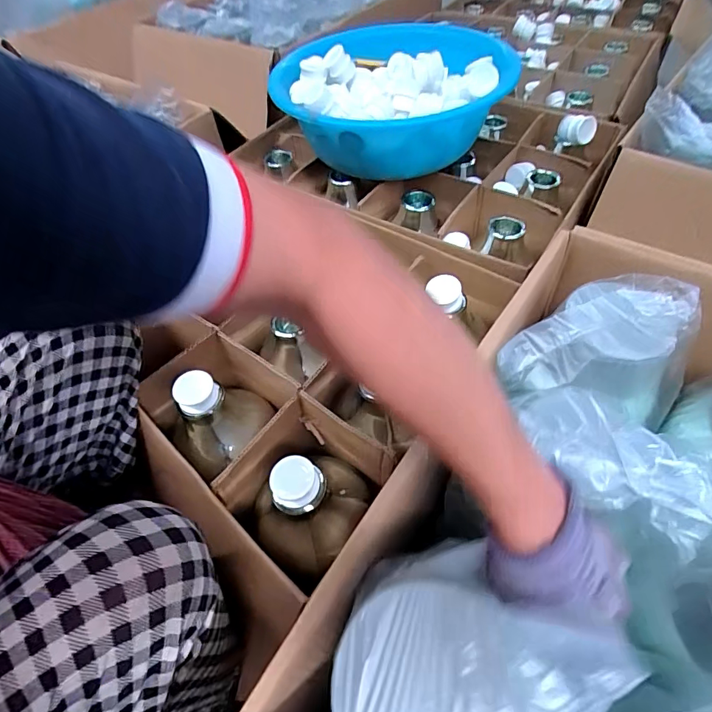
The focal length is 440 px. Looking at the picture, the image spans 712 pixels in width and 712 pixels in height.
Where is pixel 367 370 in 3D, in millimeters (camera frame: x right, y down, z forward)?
(6, 8, 246)

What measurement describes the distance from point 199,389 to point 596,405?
388mm

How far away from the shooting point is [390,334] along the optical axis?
235 mm

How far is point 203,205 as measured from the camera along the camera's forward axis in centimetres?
18.0

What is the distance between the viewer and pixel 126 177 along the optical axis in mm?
160

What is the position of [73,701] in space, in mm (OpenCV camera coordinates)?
(-153, 187, 241)

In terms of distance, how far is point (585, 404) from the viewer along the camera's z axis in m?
0.377

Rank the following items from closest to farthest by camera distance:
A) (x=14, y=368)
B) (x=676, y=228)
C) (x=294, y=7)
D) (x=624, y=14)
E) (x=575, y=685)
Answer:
(x=575, y=685)
(x=14, y=368)
(x=676, y=228)
(x=624, y=14)
(x=294, y=7)

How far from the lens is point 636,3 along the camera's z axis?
1.010m

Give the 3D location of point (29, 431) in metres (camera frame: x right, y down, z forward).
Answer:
(-0.306, 0.070, 0.416)

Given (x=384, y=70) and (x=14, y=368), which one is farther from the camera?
(x=384, y=70)

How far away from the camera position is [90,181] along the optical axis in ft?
0.500

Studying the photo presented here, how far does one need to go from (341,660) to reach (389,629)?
0.031 meters

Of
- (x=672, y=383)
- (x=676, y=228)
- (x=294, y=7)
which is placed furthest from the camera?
(x=294, y=7)

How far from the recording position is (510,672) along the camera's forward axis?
212mm

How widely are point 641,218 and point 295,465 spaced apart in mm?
549

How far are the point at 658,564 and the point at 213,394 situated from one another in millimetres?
434

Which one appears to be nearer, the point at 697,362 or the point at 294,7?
the point at 697,362

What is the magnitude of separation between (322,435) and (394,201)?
0.422 metres

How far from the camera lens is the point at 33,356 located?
409 millimetres

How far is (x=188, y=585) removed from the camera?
273 millimetres

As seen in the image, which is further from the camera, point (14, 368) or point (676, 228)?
point (676, 228)

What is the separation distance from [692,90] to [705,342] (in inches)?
18.62
